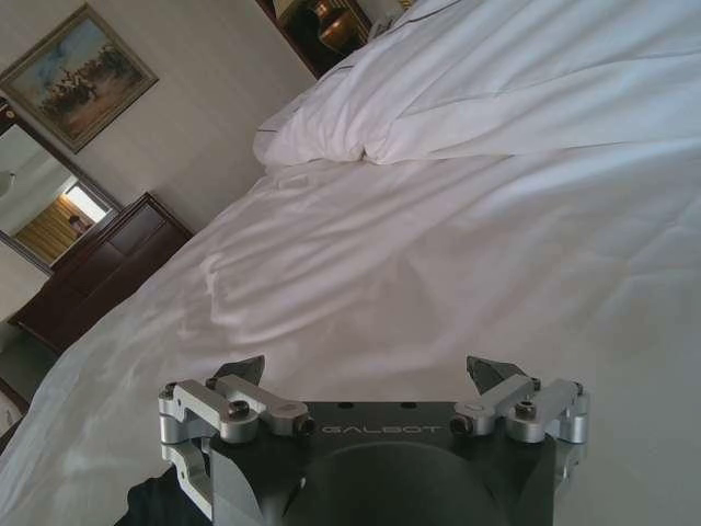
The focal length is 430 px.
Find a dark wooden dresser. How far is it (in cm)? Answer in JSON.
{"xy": [103, 269], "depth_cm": 279.4}
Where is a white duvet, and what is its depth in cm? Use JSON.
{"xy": [521, 230], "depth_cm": 28.9}
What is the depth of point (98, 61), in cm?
295.4
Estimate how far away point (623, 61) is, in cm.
26.3
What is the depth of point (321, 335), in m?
0.398
